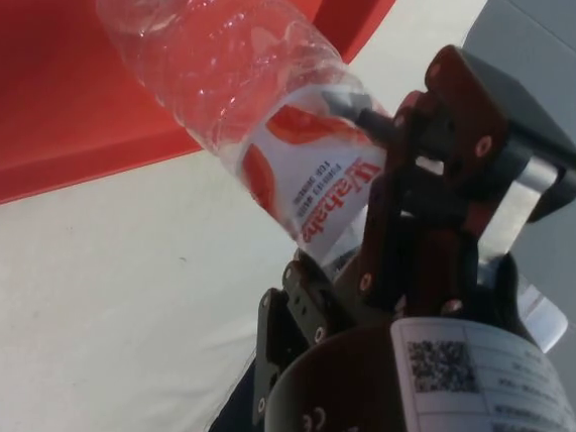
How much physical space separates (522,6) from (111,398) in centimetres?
96.0

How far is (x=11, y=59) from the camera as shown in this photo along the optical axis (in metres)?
0.264

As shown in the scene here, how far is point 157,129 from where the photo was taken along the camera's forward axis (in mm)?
367

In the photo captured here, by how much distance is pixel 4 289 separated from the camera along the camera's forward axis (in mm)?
384

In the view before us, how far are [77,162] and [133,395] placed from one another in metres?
0.434

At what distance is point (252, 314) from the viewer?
0.780 meters

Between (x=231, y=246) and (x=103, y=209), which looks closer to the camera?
(x=103, y=209)

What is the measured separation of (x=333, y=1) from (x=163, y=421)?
0.668 m

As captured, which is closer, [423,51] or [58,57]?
[58,57]

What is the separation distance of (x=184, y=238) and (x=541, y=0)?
2.932 feet

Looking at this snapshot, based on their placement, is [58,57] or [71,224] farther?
[71,224]

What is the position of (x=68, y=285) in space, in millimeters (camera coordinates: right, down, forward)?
(-154, 49, 431)

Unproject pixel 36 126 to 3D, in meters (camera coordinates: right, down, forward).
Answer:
(-0.122, -0.043, 0.302)

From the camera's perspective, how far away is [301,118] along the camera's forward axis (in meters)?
0.202

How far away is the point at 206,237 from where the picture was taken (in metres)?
0.526

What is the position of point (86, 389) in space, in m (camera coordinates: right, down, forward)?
(-0.194, 0.166, 0.588)

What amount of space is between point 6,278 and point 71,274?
5.2 centimetres

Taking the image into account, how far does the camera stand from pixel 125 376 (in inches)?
24.97

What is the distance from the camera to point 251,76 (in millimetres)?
212

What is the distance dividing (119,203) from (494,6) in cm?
98.6

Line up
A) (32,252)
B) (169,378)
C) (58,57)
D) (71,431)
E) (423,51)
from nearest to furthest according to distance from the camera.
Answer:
1. (58,57)
2. (32,252)
3. (423,51)
4. (71,431)
5. (169,378)

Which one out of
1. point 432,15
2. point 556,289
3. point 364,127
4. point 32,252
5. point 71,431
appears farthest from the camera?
point 556,289

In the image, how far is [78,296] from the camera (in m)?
0.451
